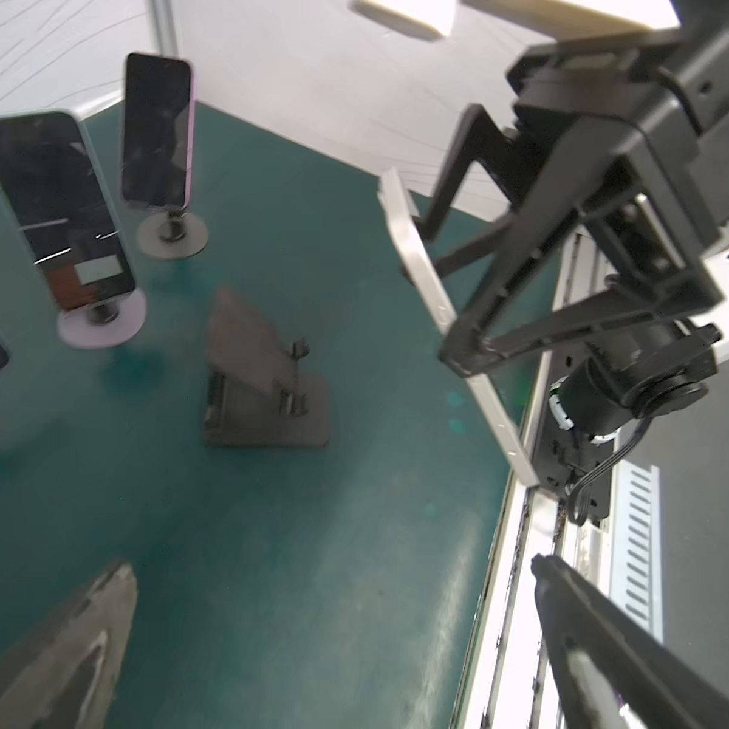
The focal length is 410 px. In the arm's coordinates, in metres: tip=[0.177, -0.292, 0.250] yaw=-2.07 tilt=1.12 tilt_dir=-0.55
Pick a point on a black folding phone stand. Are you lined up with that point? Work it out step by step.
Black folding phone stand: at (260, 385)
Spot straight below the gripper: (287, 653)
Gap right in the picture ≈ -0.032 m
Gap up in the picture ≈ 0.146 m
Picture right, in the arm's axes = (cos(yaw), sin(yaw)) = (cos(-2.07), sin(-2.07)) = (-0.479, -0.878)
Picture up, in the arm's axes = (-sin(yaw), cos(yaw)) = (0.878, -0.479)
Move = gap right × picture right + gap up × picture up = -0.032 × (-0.479, -0.878) + 0.146 × (0.878, -0.479) = (0.144, -0.042) m
Goal = tip + move = (0.177, -0.292) + (0.144, -0.042) = (0.321, -0.334) m
Distance to move = √(0.144² + (-0.042)²) = 0.150 m
Lined up (within 0.02 m)? 0.150 ≥ 0.02, so no
